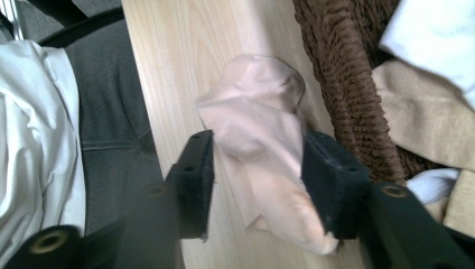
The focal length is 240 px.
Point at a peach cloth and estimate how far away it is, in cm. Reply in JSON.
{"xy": [248, 105], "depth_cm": 19.2}
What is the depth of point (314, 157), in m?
0.091
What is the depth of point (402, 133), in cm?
18.3
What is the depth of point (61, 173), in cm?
29.0
